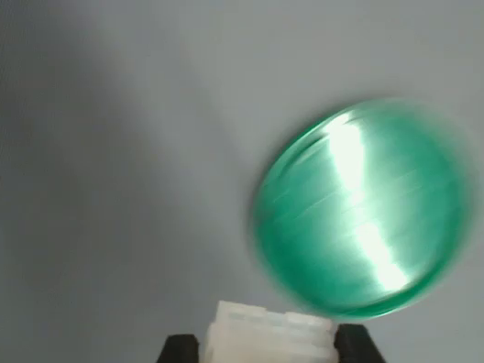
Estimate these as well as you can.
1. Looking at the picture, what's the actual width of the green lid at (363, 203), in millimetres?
93 millimetres
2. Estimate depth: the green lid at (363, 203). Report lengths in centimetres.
23.5 centimetres
